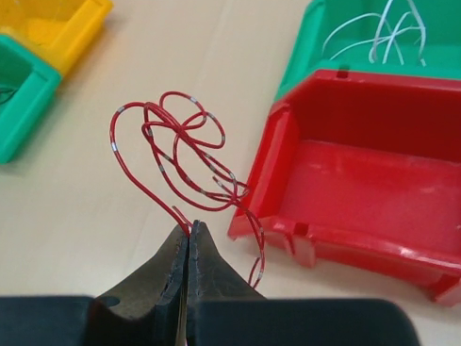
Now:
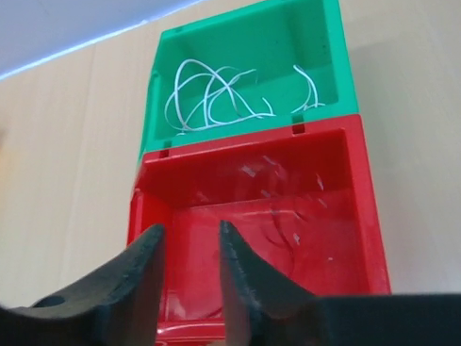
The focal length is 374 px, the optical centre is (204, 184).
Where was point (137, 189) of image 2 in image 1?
[285, 105]
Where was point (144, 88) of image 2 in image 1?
[286, 17]
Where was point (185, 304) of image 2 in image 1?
hidden
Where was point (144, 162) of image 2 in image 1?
[314, 77]
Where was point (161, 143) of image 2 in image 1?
[337, 65]
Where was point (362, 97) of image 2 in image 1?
out of view
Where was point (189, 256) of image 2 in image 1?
[308, 186]
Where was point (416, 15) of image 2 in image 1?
out of view
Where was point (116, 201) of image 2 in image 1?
[237, 115]
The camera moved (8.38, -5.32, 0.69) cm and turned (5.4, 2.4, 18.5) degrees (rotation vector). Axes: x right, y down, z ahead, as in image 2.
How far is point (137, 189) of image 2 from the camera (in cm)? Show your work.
In image 1: (285, 105)
Lens distortion: small
With the camera's turn undone = (285, 105) rotated by (-5.4, -2.4, -18.5) degrees = (245, 123)
Parallax in x = 245 - 137 = 108 px
Pixels from centre = 245 - 204 = 41 px
Depth = (focal length * move right - pixels from centre * move ahead) / parallax = (374 * 8.38 - 41 * 0.69) / 108 = (3134.12 - 28.29) / 108 = 3105.83 / 108 = 28.8 cm
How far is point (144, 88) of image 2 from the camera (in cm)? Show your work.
In image 1: (286, 17)
Lens distortion: small
With the camera's turn undone = (286, 17) rotated by (-5.4, -2.4, -18.5) degrees = (218, 44)
Parallax in x = 218 - 144 = 74 px
Pixels from centre = 218 - 204 = 14 px
Depth = (focal length * move right - pixels from centre * move ahead) / parallax = (374 * 8.38 - 14 * 0.69) / 74 = (3134.12 - 9.66) / 74 = 3124.46 / 74 = 42.2 cm
